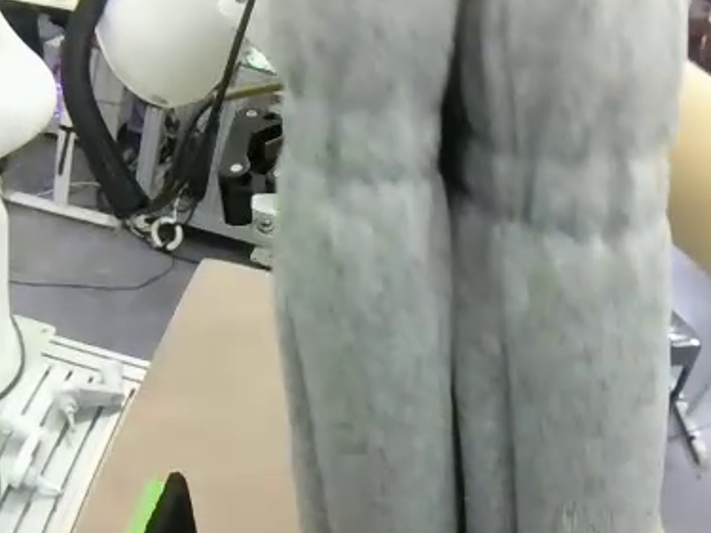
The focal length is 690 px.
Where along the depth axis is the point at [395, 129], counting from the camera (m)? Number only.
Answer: 0.076
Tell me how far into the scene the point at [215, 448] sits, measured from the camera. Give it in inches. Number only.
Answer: 24.7
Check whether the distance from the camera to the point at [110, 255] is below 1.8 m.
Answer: nope
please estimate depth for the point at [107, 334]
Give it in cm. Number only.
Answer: 200.9
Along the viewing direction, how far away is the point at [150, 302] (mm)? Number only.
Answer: 2215
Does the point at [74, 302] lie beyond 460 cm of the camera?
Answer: nope
